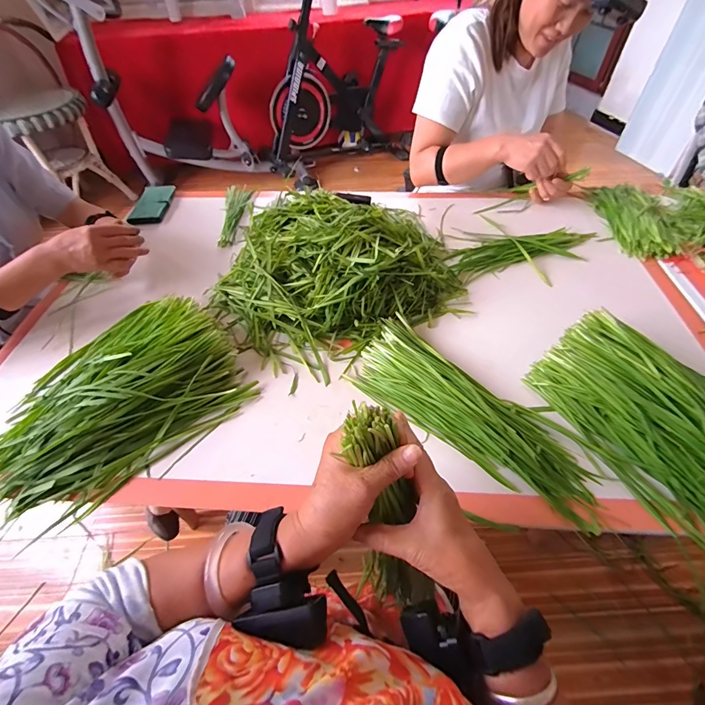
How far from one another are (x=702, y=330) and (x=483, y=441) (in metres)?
0.467

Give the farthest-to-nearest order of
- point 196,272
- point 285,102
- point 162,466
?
point 285,102 → point 196,272 → point 162,466

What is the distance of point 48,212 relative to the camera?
0.836 meters

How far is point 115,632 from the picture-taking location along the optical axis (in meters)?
0.259

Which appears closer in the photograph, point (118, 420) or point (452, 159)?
point (118, 420)

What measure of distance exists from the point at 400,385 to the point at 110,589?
0.388 metres

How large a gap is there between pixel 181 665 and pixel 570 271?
0.811m

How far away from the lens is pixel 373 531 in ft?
1.037

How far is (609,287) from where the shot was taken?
26.46 inches

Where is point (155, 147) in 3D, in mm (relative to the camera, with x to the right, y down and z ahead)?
(-1213, -1260, 2218)

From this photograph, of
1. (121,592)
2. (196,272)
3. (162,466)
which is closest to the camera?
(121,592)

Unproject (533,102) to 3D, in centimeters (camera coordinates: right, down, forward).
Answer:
(47.1, -65.1, 94.0)

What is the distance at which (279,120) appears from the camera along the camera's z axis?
236.0cm

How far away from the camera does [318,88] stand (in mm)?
2379

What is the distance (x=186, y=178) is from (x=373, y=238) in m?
2.307

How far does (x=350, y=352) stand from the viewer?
59.0cm

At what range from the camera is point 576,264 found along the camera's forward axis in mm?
729

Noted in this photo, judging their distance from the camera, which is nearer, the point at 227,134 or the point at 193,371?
the point at 193,371

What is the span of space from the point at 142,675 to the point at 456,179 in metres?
0.963

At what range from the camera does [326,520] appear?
0.284 m

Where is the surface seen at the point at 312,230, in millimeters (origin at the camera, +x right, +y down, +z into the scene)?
(-69, -209, 618)

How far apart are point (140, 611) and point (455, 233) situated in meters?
0.812

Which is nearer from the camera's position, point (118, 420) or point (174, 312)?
point (118, 420)
